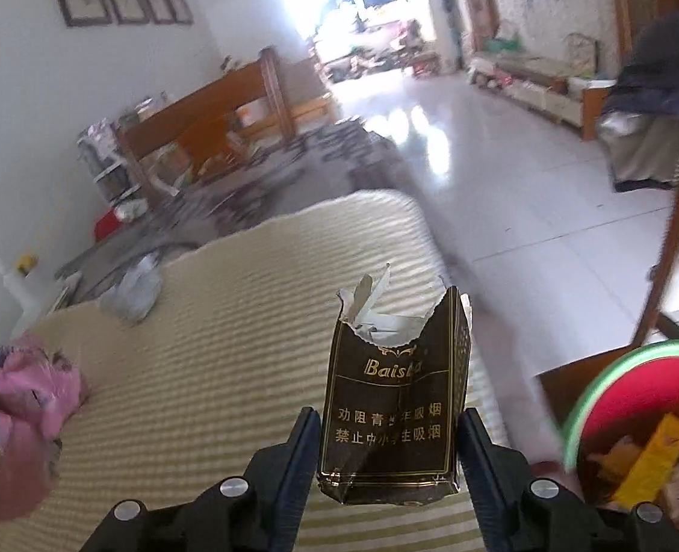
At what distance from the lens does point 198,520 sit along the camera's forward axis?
0.200ft

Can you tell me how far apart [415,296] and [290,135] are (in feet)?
1.946

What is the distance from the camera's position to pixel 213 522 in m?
0.061

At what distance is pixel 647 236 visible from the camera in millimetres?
1171

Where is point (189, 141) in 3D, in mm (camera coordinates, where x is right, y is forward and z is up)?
(-345, 757, 313)

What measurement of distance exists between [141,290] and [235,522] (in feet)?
1.175

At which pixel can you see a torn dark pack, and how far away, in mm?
[396, 403], 115 mm

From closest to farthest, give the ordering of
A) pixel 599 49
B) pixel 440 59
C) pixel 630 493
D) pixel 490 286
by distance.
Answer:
pixel 630 493, pixel 490 286, pixel 599 49, pixel 440 59

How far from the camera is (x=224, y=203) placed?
1.898ft

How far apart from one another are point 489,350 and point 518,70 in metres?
3.123

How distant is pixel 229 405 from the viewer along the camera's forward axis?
0.251 metres

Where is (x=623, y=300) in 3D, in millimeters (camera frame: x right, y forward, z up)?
(979, 1008, -50)

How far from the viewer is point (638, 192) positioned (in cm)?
139.2

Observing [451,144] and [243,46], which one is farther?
[243,46]

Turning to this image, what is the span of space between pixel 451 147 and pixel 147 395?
95.56 inches

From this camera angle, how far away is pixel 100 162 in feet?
3.447

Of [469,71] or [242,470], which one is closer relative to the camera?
[242,470]

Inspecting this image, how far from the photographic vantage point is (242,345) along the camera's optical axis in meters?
0.293
